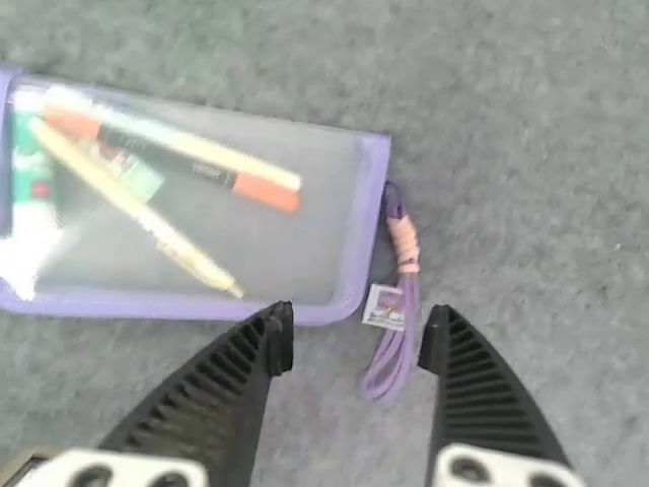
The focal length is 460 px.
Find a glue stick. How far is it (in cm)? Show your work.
Pixel: (25, 194)
Endpoints: (33, 97), (33, 236)
Span in the image = 236 - 97 = 139 px
Actual span ≈ 7.9 cm
Depth = focal length · actual span / span in the image = 460 · 7.9 / 139 = 26.1 cm
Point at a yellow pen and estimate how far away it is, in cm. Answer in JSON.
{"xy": [133, 208], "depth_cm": 27.3}
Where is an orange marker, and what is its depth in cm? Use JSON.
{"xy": [173, 152], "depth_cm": 28.0}
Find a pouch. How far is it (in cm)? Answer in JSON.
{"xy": [374, 194], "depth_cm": 31.4}
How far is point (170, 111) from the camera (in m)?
0.28
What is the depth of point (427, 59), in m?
0.33
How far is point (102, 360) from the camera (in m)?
0.27
